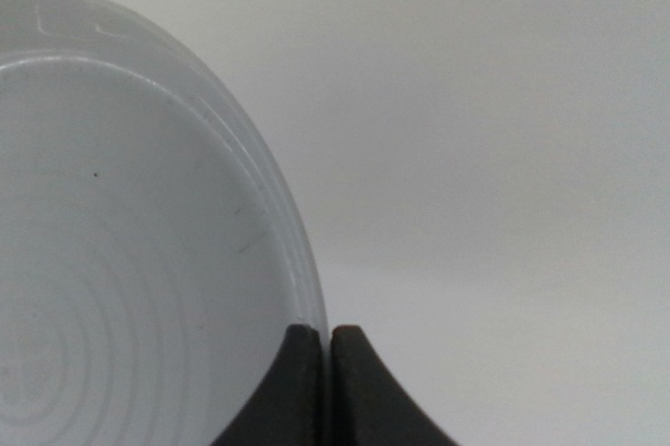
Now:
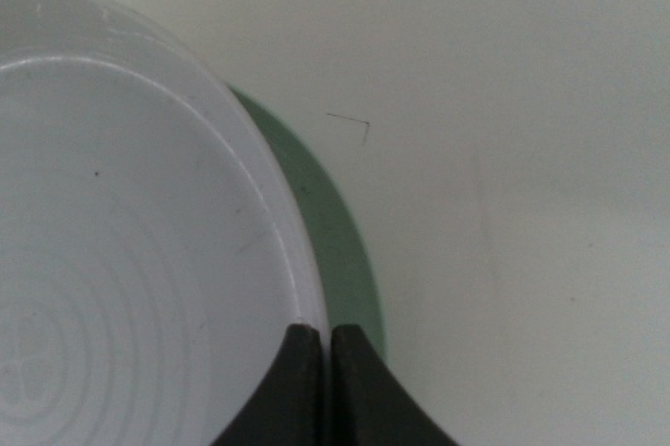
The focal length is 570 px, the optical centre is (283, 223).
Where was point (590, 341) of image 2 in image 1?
hidden
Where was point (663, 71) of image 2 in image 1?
[324, 189]
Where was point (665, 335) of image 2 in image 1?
hidden
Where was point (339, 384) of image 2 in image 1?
on the gripper
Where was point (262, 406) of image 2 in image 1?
on the gripper
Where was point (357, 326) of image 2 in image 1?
on the gripper
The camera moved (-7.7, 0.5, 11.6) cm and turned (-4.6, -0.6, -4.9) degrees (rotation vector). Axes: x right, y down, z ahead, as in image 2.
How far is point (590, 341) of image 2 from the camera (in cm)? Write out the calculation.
Match in image 1: hidden, so can't triangulate
Estimated depth ≈ 15.3 cm
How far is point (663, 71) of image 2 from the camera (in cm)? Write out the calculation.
Match in image 1: (324, 189)
Lens distortion: small
Without the rotation = (324, 189) rotated by (4.6, 0.6, 4.9) degrees = (335, 147)
Disparity in x = 335 − 663 = -328 px
Pixels from centre = 335 − 283 = 52 px
Depth = (focal length × move right − pixels from centre × move ahead) / disparity = (570 × (-7.7) − 52 × 11.6) / (-328) = (-4389 − 603.2) / (-328) = -4992.2 / (-328) = 15.2 cm
